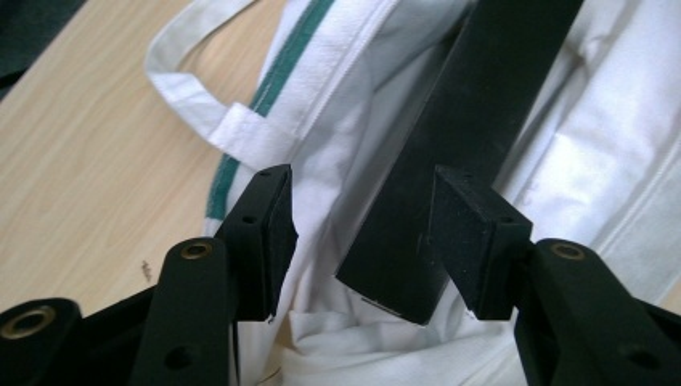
depth at the point at 294,39: 16.0 cm.
d(the long black box at 464,137, the point at 506,351): 10.5 cm.
closest to lens, the point at 333,243 or the point at 252,105: The point at 252,105.
